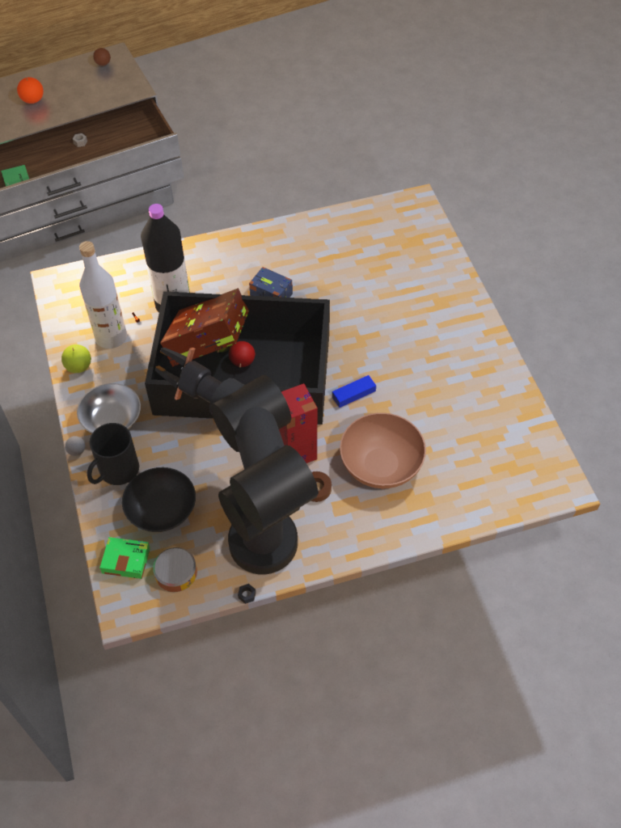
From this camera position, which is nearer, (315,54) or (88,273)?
(88,273)

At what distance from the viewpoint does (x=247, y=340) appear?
2.330m

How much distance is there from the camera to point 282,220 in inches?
100.59

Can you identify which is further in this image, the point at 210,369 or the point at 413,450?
the point at 210,369

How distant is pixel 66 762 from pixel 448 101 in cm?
281.3

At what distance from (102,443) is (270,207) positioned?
1730 millimetres

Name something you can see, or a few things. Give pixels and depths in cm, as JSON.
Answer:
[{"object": "bowl", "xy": [108, 407], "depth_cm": 222.5}, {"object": "bottle", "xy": [163, 255], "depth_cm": 220.0}]

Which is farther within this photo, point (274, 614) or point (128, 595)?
point (274, 614)

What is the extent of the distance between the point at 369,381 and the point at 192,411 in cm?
40.1

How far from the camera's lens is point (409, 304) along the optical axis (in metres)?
2.394

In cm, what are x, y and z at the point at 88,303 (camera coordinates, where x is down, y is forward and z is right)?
(-24.4, 219.8, -49.1)

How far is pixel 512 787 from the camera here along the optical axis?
2463 millimetres

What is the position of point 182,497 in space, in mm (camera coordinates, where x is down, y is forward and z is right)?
(176, 2089, -269)

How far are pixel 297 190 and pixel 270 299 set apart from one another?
4.978 ft

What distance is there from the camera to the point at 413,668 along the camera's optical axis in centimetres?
263.6

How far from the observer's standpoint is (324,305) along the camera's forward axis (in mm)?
2237

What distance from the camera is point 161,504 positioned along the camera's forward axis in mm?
2085

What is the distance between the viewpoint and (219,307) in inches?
85.29
